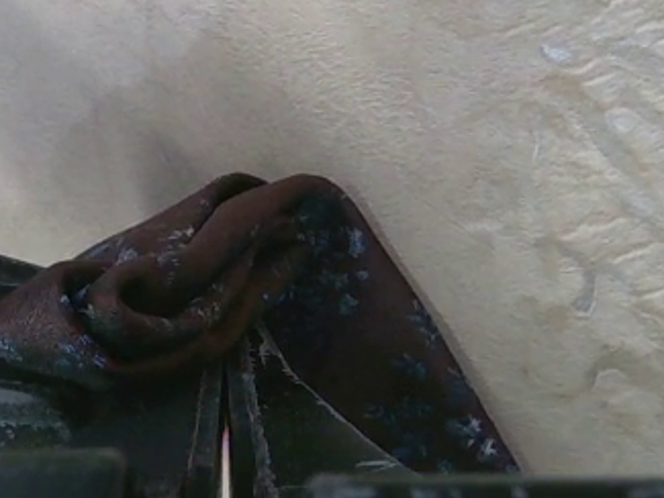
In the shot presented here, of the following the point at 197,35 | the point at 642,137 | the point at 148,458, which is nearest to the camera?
the point at 148,458

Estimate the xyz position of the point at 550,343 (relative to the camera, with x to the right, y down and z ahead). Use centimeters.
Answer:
(3.6, 1.6, 14.1)

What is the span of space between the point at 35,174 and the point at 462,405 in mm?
105

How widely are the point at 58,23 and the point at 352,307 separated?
87 millimetres

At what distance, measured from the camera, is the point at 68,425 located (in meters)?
0.089

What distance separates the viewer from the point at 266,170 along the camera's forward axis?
0.505 feet

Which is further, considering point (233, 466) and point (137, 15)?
point (137, 15)

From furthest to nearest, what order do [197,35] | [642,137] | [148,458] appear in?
[197,35] > [642,137] > [148,458]

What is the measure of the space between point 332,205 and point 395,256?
16mm

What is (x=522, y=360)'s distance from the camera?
5.65 inches

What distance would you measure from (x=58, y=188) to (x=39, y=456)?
15.0 cm

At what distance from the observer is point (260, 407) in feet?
0.313

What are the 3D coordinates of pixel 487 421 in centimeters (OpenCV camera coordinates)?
(2.7, 3.0, 14.6)

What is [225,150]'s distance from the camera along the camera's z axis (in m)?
0.156

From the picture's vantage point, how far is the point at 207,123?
0.156m

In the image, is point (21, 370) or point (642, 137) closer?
point (21, 370)

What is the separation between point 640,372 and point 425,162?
49 millimetres

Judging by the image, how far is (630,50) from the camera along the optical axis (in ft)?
0.416

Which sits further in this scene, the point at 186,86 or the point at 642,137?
the point at 186,86

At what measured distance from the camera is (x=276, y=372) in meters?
0.110

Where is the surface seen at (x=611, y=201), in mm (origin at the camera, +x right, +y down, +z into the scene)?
(44, -8, 133)

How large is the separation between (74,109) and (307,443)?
0.362 feet

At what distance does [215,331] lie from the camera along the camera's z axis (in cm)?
11.1
